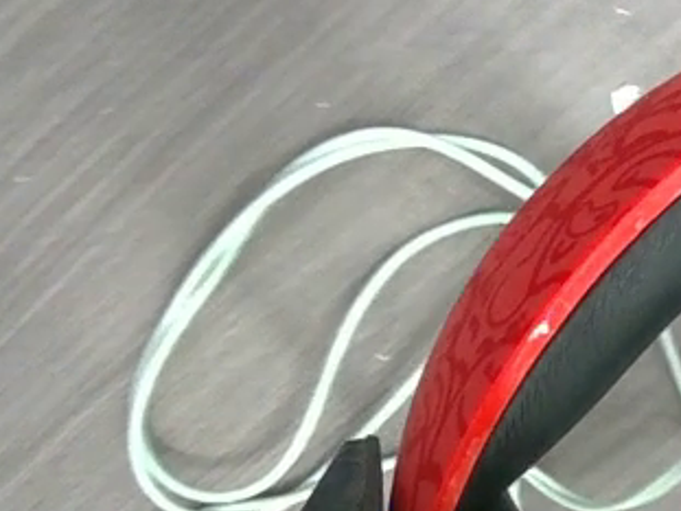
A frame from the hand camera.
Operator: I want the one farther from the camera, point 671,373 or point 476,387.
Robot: Point 671,373
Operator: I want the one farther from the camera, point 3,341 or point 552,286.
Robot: Point 3,341
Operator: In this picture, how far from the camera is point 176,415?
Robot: 32.6 cm
